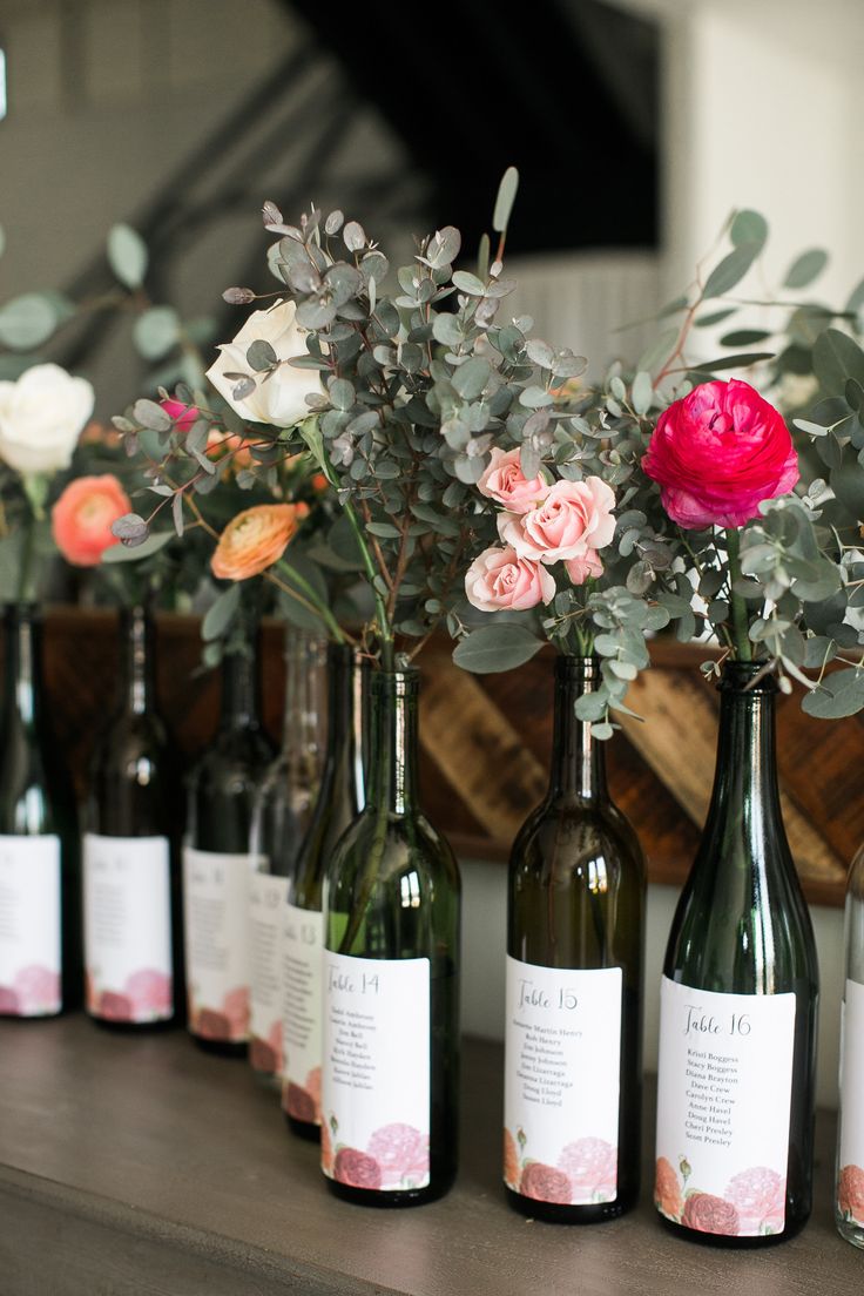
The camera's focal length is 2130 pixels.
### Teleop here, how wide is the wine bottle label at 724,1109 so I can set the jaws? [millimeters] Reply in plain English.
The wine bottle label at 724,1109 is roughly 69 millimeters across.

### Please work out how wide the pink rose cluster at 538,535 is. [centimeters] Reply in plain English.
For the pink rose cluster at 538,535, the width is 7.5 centimeters.

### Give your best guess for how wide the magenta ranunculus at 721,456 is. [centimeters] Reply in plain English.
The width of the magenta ranunculus at 721,456 is 7.2 centimeters.

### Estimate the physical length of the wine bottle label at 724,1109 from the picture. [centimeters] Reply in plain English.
The estimated length of the wine bottle label at 724,1109 is 12.5 centimeters.

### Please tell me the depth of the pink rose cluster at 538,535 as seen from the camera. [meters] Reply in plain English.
From where the picture was taken, the pink rose cluster at 538,535 is about 1.064 meters away.

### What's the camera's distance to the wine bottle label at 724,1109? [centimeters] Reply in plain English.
The estimated depth of the wine bottle label at 724,1109 from the camera is 111.8 centimeters.

